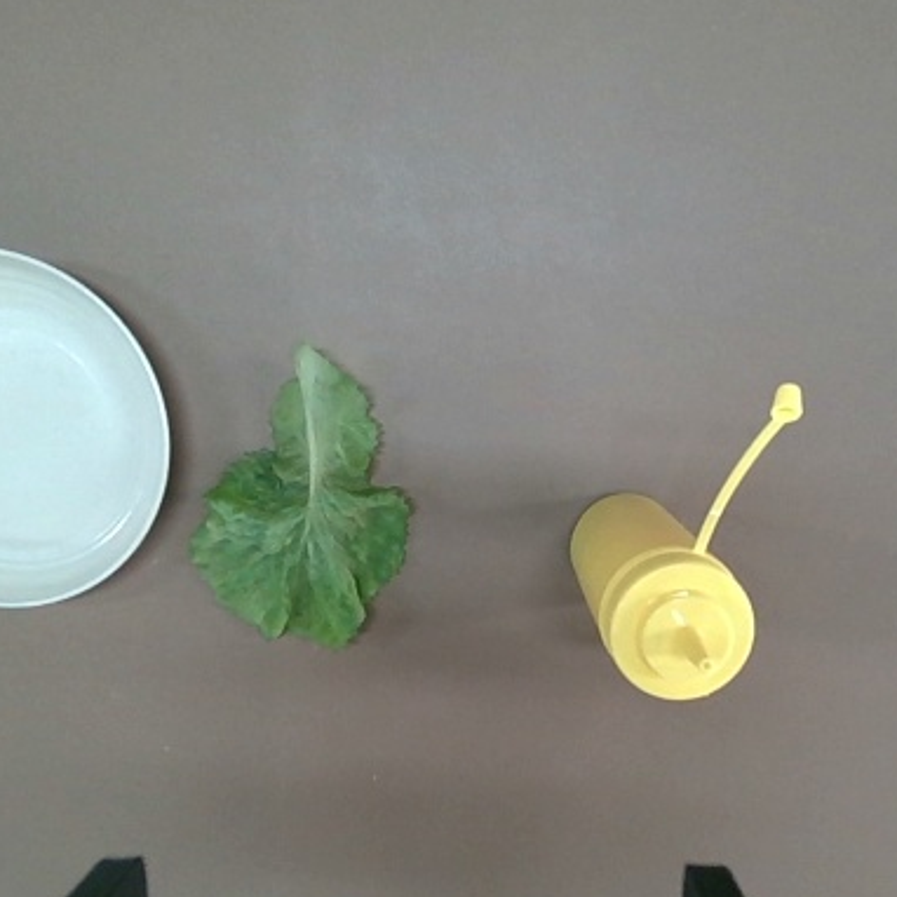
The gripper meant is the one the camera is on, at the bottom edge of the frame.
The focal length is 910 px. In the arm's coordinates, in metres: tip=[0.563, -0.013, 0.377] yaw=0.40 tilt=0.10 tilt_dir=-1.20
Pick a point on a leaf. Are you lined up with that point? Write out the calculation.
Leaf: pixel (299, 541)
Going straight down, the gripper lands at: (460, 521)
Error right in the picture ≈ -0.092 m
Error up in the picture ≈ -0.007 m
Picture right, in the arm's axes = (cos(yaw), sin(yaw)) = (cos(0.40), sin(0.40)) = (0.921, 0.389)
Picture up, in the arm's axes = (-sin(yaw), cos(yaw)) = (-0.389, 0.921)
Move = error right × picture right + error up × picture up = -0.092 × (0.921, 0.389) + (-0.007) × (-0.389, 0.921) = (-0.082, -0.042) m
New position = tip + move = (0.563, -0.013) + (-0.082, -0.042) = (0.481, -0.055) m
Distance to move = √((-0.082)² + (-0.042)²) = 0.092 m
Lined up (within 0.02 m)? 0.092 ≥ 0.02, so no
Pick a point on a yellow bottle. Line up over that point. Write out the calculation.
Yellow bottle: pixel (675, 616)
Going straight down, the gripper lands at: (460, 521)
Error right in the picture ≈ 0.091 m
Error up in the picture ≈ -0.011 m
Picture right, in the arm's axes = (cos(yaw), sin(yaw)) = (cos(0.40), sin(0.40)) = (0.921, 0.389)
Picture up, in the arm's axes = (-sin(yaw), cos(yaw)) = (-0.389, 0.921)
Move = error right × picture right + error up × picture up = 0.091 × (0.921, 0.389) + (-0.011) × (-0.389, 0.921) = (0.088, 0.025) m
New position = tip + move = (0.563, -0.013) + (0.088, 0.025) = (0.651, 0.012) m
Distance to move = √(0.088² + 0.025²) = 0.091 m
Lined up before the move (within 0.02 m)? 0.091 ≥ 0.02, so no
